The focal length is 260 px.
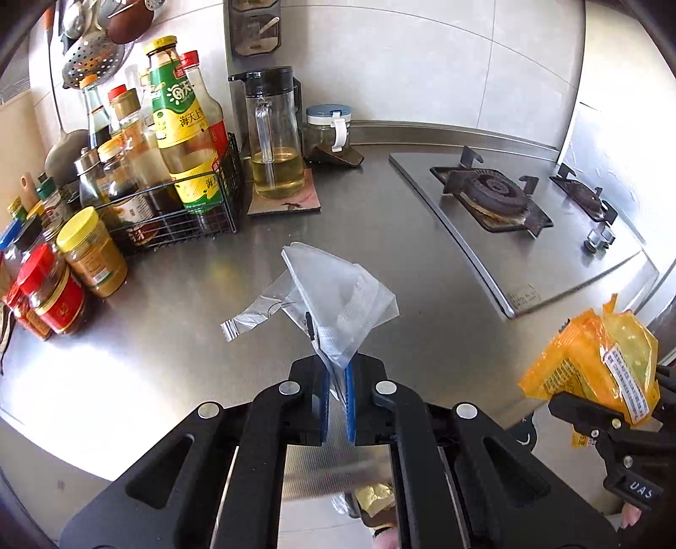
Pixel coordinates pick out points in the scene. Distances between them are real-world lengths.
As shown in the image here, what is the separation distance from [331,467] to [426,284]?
0.205 meters

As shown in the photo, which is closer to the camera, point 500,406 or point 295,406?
point 295,406

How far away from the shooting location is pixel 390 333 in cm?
23.4

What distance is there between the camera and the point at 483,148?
59.6cm

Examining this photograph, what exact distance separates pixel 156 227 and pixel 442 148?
63.4 cm

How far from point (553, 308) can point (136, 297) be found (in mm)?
530

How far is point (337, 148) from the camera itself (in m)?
0.444

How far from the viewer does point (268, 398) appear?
0.073m

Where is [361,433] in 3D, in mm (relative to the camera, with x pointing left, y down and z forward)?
(-7, 46, 64)

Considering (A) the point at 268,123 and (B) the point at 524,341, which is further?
(A) the point at 268,123

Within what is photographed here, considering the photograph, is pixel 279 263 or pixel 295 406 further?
pixel 279 263

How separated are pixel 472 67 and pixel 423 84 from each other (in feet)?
0.527

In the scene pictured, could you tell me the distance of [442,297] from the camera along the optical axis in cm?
26.0

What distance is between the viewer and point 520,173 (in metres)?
0.497

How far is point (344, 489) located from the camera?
14.3 cm

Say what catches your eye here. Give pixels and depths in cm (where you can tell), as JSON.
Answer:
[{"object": "steel counter", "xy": [168, 359], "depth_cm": 20.7}, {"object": "lidded jar", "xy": [327, 131], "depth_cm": 42.2}, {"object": "silvery foil scrap", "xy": [246, 317]}, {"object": "gas stove", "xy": [498, 198], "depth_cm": 35.1}, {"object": "oil jug", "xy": [276, 148]}, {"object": "crumpled clear plastic bag", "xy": [342, 291]}]

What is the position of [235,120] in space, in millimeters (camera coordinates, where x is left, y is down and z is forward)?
(171, -252, 358)

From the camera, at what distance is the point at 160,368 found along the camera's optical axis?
200 millimetres
